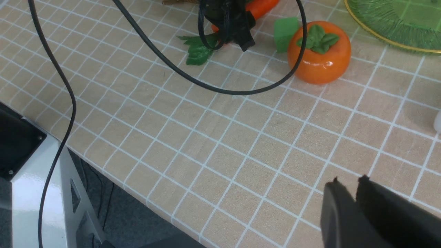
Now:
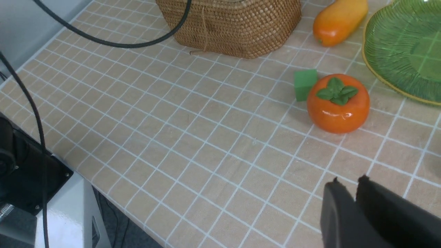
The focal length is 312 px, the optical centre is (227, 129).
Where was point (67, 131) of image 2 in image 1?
[37, 92]
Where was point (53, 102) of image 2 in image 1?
[19, 62]
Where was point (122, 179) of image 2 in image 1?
[98, 139]
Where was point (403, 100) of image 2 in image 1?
[385, 48]
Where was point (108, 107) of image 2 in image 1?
[79, 65]
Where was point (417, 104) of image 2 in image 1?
[398, 52]
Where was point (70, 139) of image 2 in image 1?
[41, 101]
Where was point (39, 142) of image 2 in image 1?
[7, 104]
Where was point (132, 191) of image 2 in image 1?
[110, 151]
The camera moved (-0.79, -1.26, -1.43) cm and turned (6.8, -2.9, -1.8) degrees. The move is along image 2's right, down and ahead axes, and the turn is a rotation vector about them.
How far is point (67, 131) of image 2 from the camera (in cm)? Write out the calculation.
In image 1: (37, 92)
Lens distortion: small
Without the rotation = (37, 92) rotated by (-6.8, 2.9, 1.8) degrees = (60, 124)
Parallax in x = 60 − 67 = -7 px, too small to triangulate
Depth by eye ≈ 65.2 cm
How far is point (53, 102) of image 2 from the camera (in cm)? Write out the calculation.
In image 1: (19, 62)
Lens distortion: small
Without the rotation = (19, 62) rotated by (-6.8, 2.9, 1.8) degrees = (46, 96)
Parallax in x = 46 − 53 = -7 px, too small to triangulate
Depth by eye ≈ 72.4 cm
